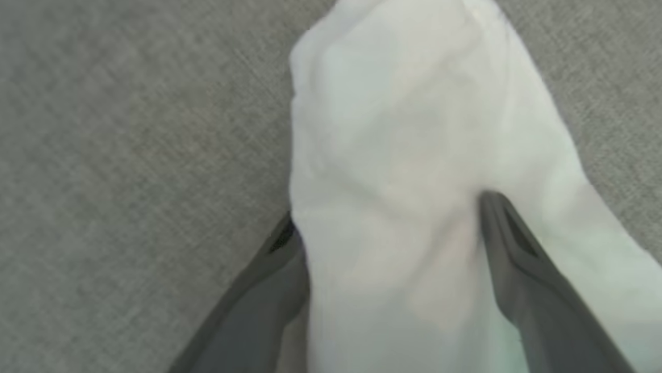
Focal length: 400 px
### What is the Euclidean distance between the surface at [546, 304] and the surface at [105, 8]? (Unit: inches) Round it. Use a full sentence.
As the crow flies, the surface at [546, 304] to the surface at [105, 8] is 4 in.

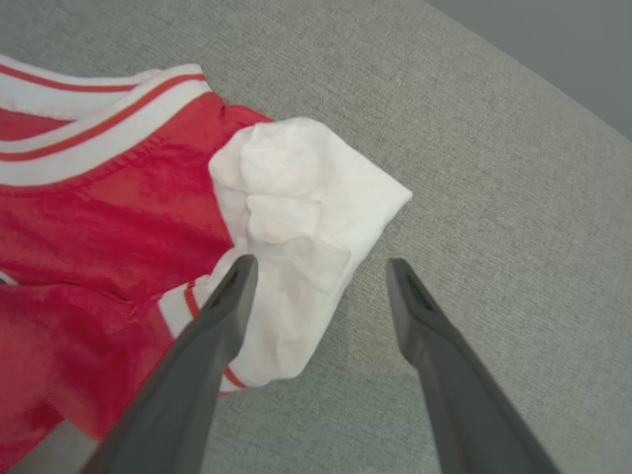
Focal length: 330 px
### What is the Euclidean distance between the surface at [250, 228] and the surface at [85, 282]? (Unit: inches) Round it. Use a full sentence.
As the crow flies, the surface at [250, 228] to the surface at [85, 282] is 3 in.

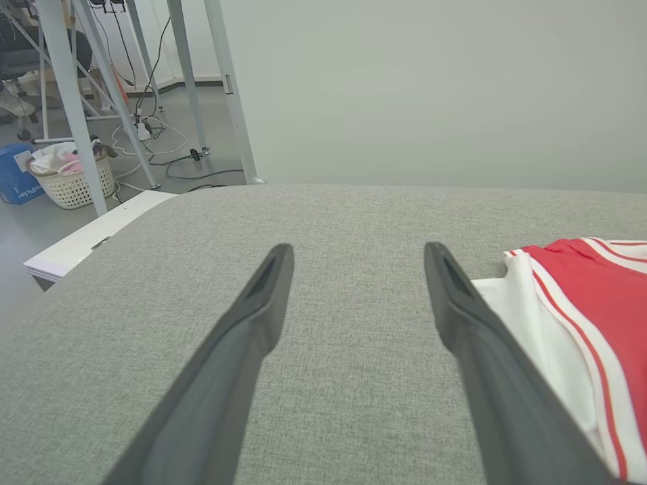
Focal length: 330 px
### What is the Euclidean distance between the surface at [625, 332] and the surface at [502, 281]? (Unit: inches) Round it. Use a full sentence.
As the crow flies, the surface at [625, 332] to the surface at [502, 281] is 3 in.

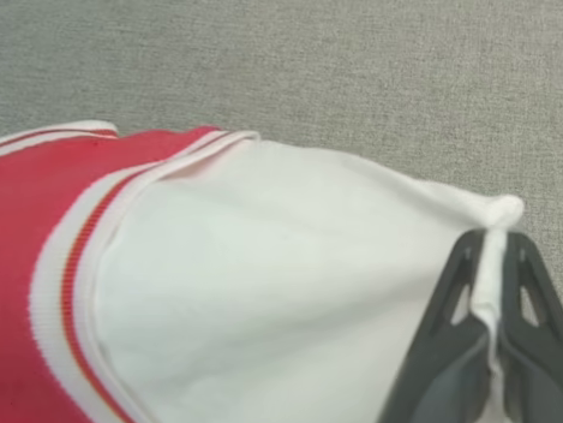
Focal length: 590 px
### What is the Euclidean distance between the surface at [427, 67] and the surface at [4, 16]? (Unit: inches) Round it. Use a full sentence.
As the crow flies, the surface at [427, 67] to the surface at [4, 16] is 8 in.

